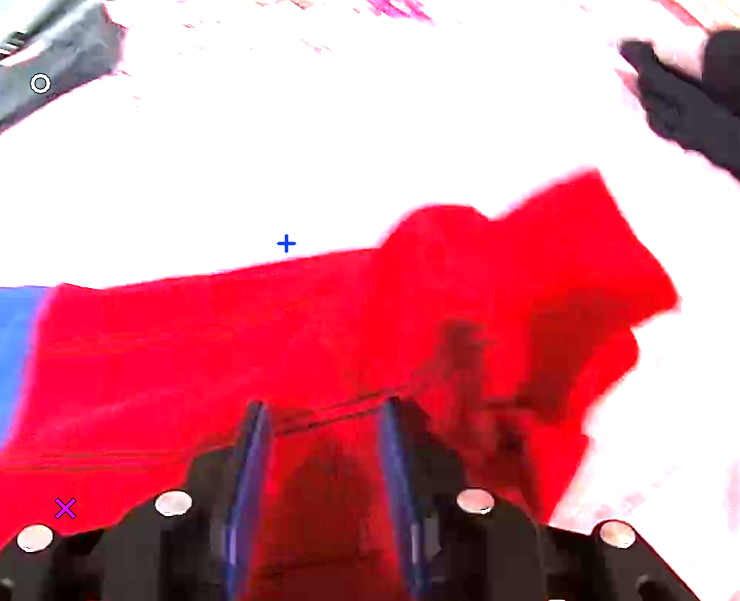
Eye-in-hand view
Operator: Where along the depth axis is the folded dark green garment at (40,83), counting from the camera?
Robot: Approximately 35.6 centimeters.
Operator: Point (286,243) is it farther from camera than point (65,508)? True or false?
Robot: True.
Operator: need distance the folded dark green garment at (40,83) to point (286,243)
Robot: Approximately 37.9 centimeters.
